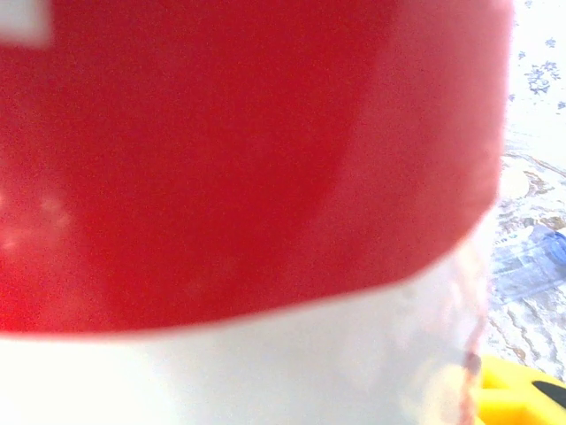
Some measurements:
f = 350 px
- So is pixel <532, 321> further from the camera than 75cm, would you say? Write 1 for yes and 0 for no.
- 0
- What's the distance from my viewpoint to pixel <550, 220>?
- 35.9cm
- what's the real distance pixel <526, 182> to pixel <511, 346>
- 20.0cm
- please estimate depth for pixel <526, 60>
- 45.5cm
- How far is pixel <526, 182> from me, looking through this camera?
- 39.7cm
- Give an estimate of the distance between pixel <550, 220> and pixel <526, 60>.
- 23.6cm
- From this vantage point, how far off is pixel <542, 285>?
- 32.0cm
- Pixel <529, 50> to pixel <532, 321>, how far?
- 35.4cm
